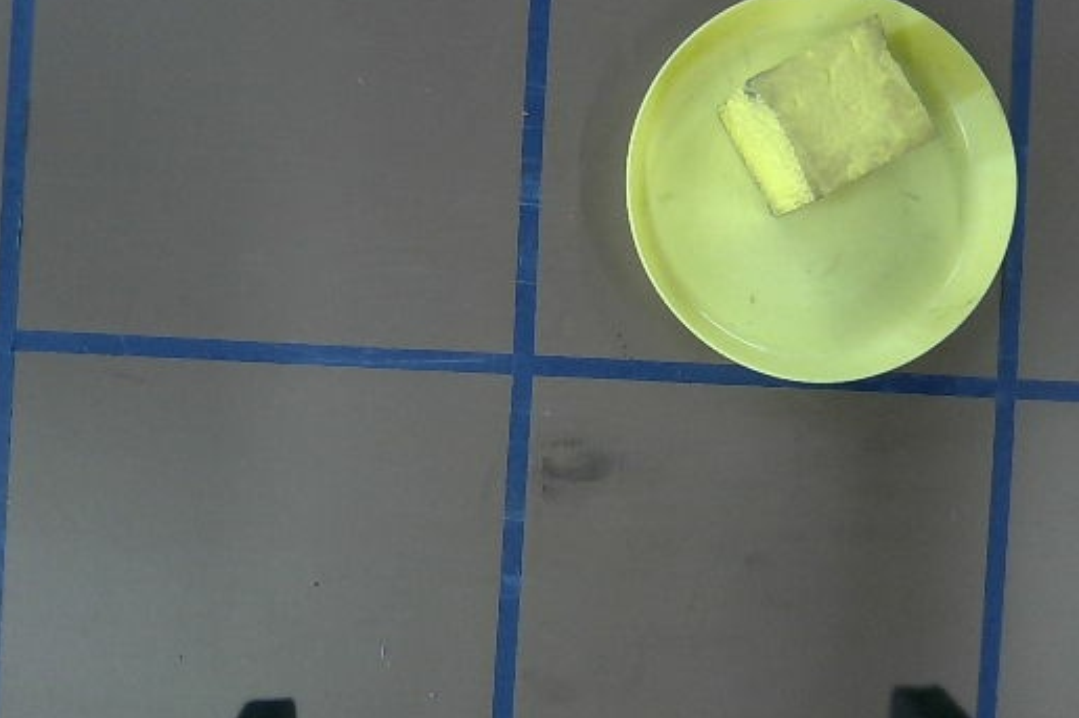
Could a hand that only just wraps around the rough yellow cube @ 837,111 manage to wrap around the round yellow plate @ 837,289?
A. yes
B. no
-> B
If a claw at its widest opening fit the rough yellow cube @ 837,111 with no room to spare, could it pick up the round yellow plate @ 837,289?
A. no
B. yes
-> A
